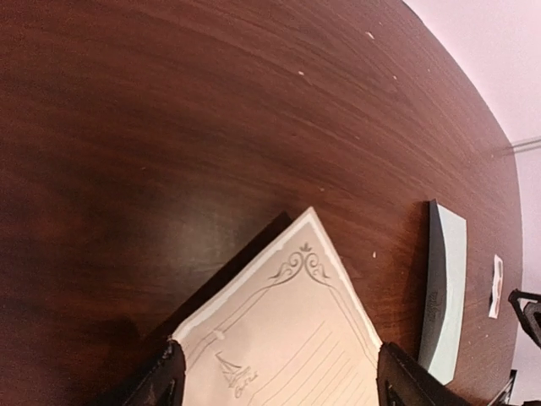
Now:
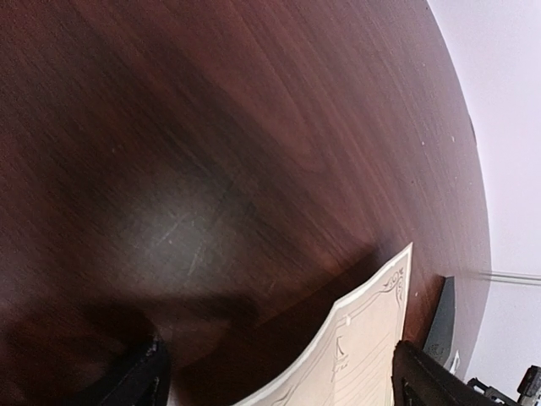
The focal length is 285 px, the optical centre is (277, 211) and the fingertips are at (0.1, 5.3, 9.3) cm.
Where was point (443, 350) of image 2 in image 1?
[443, 297]
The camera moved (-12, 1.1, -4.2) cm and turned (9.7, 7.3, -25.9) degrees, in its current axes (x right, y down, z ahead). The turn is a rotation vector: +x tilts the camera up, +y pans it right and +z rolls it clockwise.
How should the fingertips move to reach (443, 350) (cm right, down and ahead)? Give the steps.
Same point in image 1: (443, 297)
Lens distortion: too large to triangulate
Depth: about 25.1 cm
Right of the camera: about 18.1 cm
Down from the camera: about 15.2 cm
Offset = (right, down, depth) - fingertips = (18.1, 15.2, 25.1) - (0.1, 5.3, 9.3) = (18.0, 9.9, 15.8) cm
Would the fingertips close on that exact spot? no
